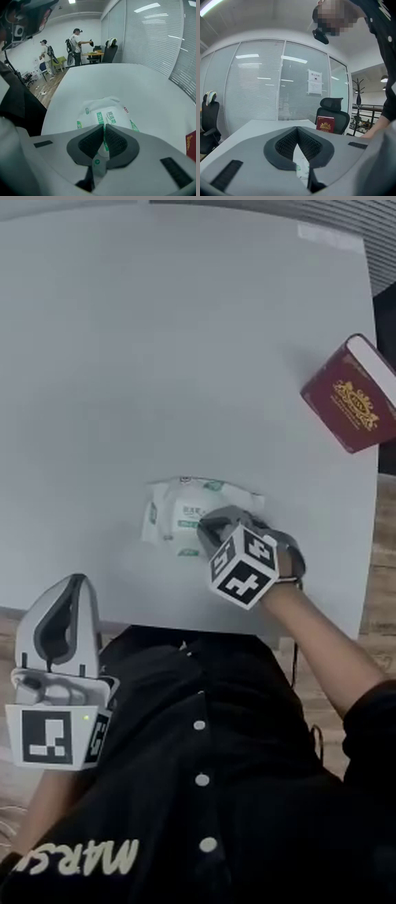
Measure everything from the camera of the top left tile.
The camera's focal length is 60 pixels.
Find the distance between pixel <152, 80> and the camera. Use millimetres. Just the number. 305
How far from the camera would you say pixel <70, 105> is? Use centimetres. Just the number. 20.3
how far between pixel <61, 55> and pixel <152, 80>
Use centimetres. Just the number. 402.8
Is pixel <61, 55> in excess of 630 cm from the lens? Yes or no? no
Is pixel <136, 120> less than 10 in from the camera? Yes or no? yes
